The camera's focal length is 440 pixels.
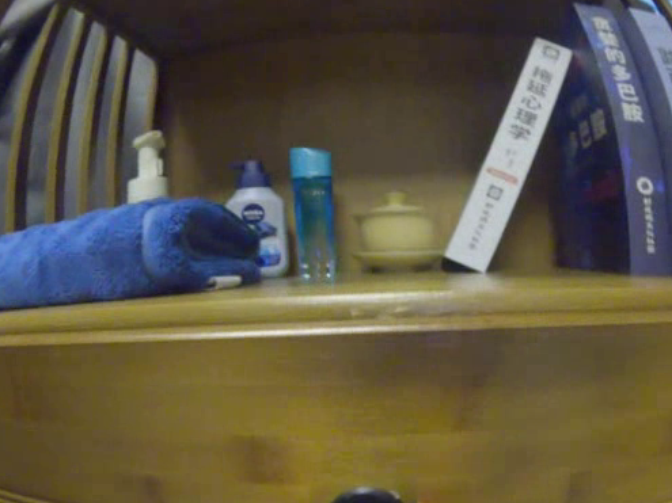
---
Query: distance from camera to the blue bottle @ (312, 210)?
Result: 16.5 inches
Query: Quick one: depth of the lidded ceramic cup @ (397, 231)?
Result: 15.3 inches
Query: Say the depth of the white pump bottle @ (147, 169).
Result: 16.6 inches
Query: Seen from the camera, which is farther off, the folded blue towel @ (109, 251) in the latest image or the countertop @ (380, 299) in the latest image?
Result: the folded blue towel
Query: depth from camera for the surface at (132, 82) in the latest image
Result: 18.7 inches
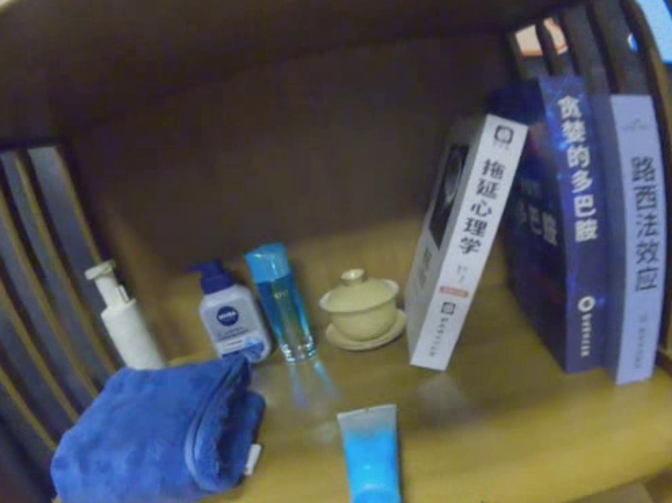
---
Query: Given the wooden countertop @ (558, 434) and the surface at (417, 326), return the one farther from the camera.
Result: the surface at (417, 326)
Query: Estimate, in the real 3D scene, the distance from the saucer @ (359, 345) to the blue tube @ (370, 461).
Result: 7.4 inches
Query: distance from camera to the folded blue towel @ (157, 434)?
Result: 10.7 inches
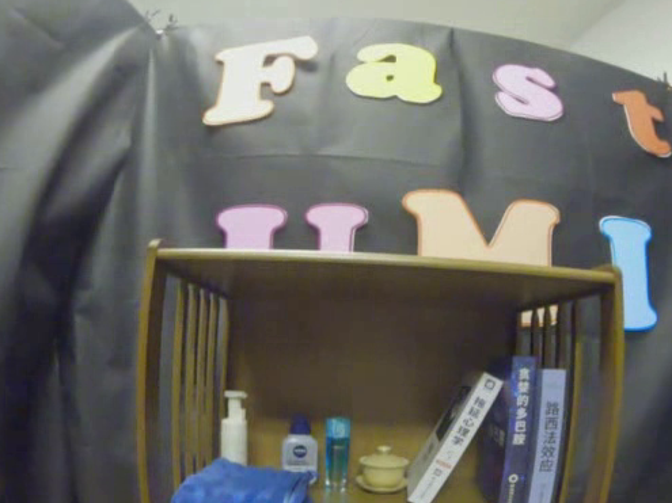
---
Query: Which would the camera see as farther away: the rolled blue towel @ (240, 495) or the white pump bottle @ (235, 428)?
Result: the white pump bottle
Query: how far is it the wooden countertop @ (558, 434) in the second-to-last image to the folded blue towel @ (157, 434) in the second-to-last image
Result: 11.3 inches
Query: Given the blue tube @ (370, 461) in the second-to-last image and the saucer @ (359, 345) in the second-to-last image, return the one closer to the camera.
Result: the blue tube
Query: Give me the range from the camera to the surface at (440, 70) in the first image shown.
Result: 19.6 inches
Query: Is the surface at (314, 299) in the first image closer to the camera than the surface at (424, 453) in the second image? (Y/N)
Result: Y
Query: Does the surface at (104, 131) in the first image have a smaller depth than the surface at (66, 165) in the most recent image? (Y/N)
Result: Y
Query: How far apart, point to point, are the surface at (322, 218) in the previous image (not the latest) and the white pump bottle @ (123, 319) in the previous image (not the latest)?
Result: 9.8 inches
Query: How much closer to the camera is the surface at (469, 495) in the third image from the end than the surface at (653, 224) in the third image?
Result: 31.0 inches
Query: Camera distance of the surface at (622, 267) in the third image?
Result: 34.3 inches
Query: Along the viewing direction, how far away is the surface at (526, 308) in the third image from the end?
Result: 5.4 inches
